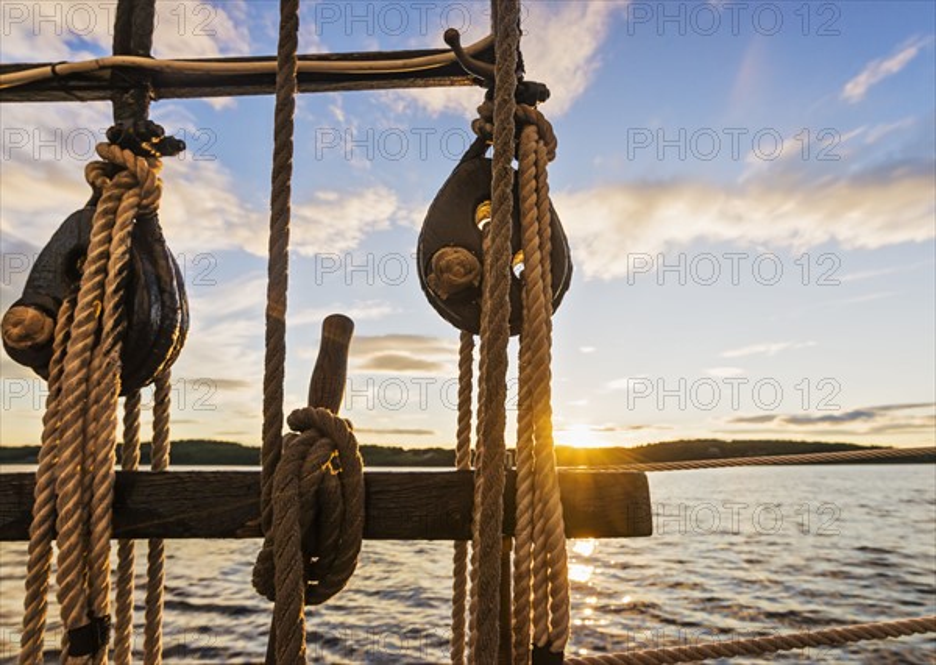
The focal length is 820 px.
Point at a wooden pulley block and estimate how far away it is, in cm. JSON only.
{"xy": [467, 248], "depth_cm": 93.0}
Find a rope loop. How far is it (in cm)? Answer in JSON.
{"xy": [520, 120], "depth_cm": 91.0}
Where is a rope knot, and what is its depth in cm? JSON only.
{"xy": [312, 514], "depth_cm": 79.5}
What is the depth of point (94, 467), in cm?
87.2
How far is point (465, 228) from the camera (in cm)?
93.5
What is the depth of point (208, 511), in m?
0.866
